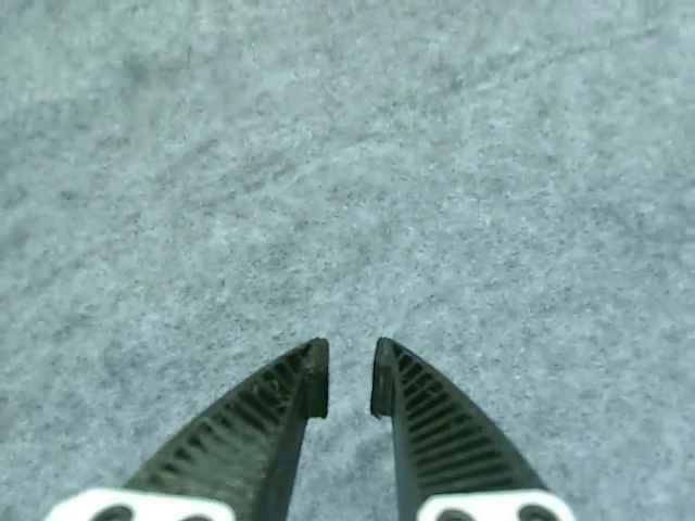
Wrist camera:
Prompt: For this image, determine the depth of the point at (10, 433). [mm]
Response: 155 millimetres

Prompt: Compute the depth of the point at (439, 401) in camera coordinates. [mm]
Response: 102 millimetres

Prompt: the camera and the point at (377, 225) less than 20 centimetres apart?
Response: yep

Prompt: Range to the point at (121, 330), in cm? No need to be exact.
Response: 16 centimetres

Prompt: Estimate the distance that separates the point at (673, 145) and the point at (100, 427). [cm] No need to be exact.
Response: 21 centimetres

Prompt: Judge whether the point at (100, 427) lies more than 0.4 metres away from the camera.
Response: nope

